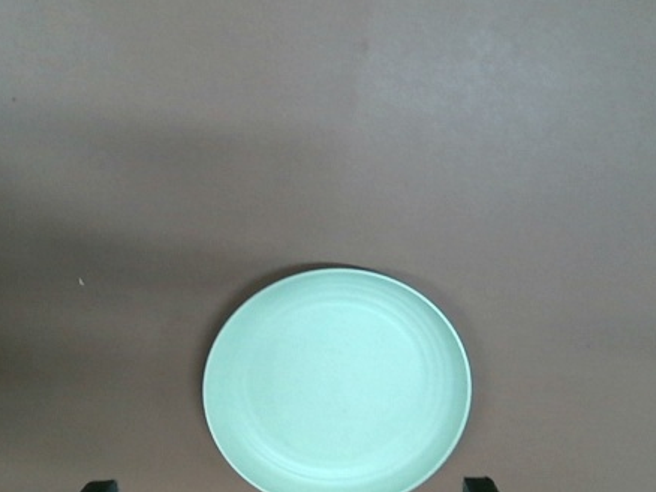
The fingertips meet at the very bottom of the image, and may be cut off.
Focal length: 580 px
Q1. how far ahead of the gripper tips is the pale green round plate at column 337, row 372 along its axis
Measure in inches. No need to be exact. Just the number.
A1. 13

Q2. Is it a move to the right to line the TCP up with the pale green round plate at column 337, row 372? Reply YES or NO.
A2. YES

